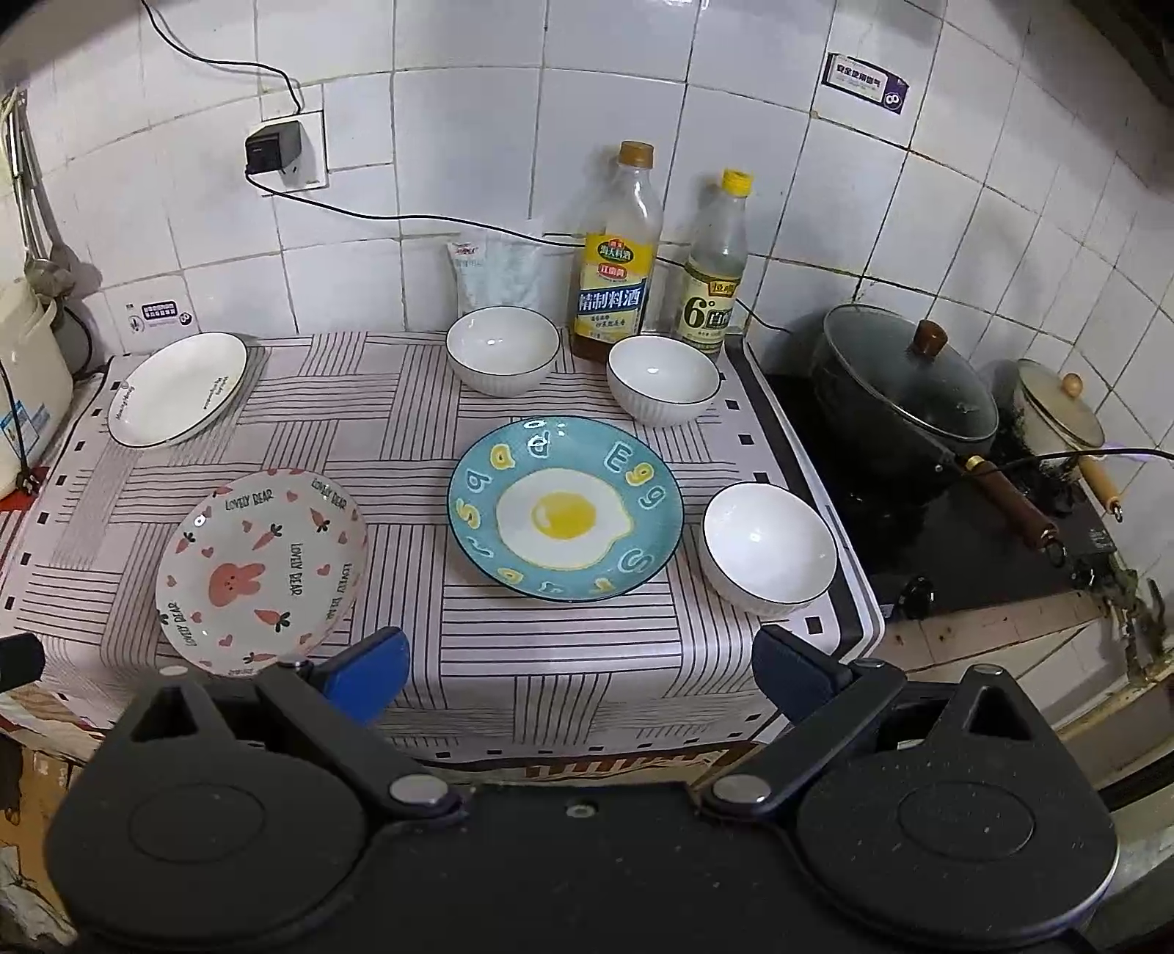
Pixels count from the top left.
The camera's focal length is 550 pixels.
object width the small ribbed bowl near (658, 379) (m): 0.116
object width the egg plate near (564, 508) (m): 0.198
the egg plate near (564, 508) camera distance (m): 0.483
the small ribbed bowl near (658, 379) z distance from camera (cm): 58.7
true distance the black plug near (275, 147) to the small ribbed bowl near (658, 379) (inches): 18.8
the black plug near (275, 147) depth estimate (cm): 37.4
